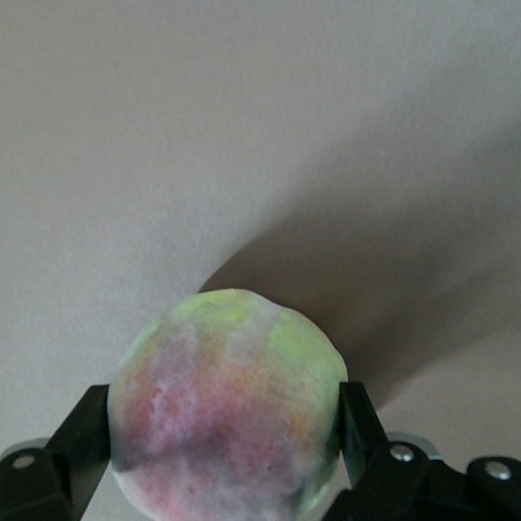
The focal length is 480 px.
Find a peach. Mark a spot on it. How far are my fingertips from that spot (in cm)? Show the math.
Where the fingertips would meet: at (227, 400), depth ≈ 16.4 cm
Peach: at (224, 394), depth ≈ 12.3 cm
Ahead = object depth - fingertip depth = 12.3 - 16.4 = -4.1 cm
Right of the fingertips ≈ 0.2 cm
Down from the fingertips ≈ -1.6 cm
Distance = sqrt(ahead^2 + right^2 + down^2) = sqrt((-4.1)^2 + 0.2^2 + (-1.6)^2) = 4.4 cm
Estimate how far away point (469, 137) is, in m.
0.147
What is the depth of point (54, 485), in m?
0.098
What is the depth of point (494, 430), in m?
0.164
